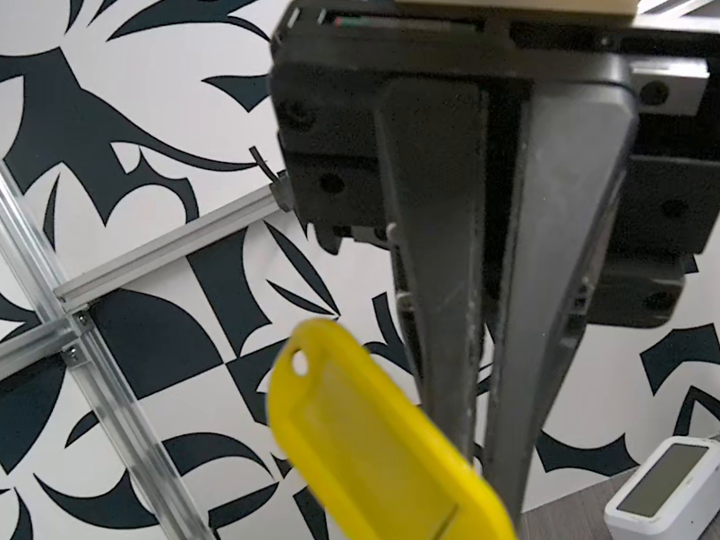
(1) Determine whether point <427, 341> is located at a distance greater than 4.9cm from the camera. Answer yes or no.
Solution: Yes
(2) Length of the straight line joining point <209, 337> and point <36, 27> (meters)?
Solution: 0.376m
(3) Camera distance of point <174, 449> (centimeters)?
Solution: 83.7cm
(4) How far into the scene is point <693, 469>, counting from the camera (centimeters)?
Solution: 53.4cm
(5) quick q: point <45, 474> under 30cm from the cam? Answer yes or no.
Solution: No
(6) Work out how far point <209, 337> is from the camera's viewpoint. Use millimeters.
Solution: 797mm
